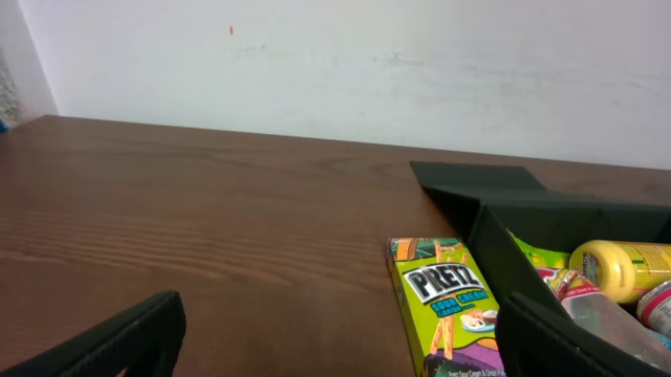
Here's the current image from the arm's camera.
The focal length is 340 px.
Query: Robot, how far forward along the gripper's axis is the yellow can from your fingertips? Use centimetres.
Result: 16.3 centimetres
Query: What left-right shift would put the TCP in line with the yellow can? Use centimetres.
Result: right: 24.9 centimetres
